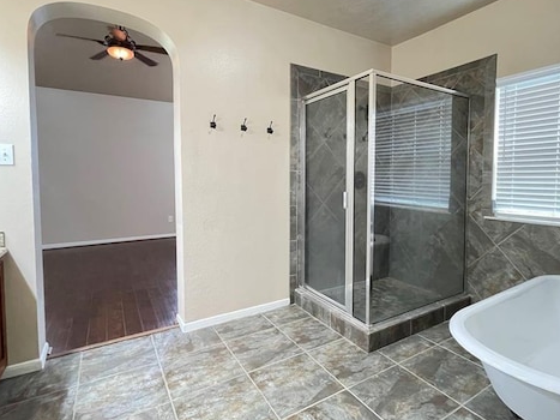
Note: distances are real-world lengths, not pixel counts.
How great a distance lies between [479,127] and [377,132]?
106 centimetres

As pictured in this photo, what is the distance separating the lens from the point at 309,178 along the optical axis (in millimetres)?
2919

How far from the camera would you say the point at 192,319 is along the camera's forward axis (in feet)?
8.53

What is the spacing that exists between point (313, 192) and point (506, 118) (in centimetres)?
180

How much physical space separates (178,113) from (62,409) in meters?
1.98

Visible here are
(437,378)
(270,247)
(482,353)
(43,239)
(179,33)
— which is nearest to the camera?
(482,353)

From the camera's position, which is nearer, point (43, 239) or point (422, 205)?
point (422, 205)

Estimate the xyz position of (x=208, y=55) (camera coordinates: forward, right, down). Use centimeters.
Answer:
(243, -57, -127)

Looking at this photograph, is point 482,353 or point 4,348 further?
point 4,348

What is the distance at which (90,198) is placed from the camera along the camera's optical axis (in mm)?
6070

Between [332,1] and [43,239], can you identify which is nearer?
[332,1]

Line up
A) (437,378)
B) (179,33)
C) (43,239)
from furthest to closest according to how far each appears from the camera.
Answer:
(43,239) → (179,33) → (437,378)

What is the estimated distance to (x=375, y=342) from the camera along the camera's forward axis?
2.21m

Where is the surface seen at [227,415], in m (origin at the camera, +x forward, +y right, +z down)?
(1.70, -0.27, 1.09)

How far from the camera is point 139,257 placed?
202 inches

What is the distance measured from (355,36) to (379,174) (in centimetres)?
166

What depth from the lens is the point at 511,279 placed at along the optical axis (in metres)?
2.42

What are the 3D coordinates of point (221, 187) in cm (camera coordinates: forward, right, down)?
(260, -48, -20)

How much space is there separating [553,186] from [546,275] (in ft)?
2.23

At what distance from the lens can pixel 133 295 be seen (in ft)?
11.2

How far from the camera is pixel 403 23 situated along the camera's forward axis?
2767mm

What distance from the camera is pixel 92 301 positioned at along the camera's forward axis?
3.27 metres

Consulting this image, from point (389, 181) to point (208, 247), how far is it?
1690 mm
